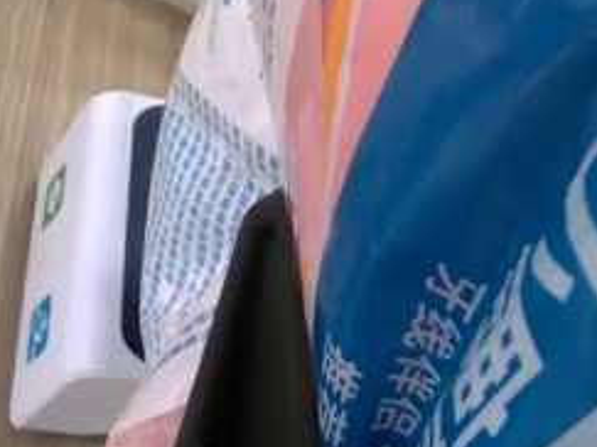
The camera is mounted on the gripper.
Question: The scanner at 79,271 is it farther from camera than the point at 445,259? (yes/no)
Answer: yes

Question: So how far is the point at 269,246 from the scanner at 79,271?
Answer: 12.6 cm

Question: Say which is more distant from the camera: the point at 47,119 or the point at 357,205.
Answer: the point at 47,119

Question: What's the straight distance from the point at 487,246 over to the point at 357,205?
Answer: 1.2 cm

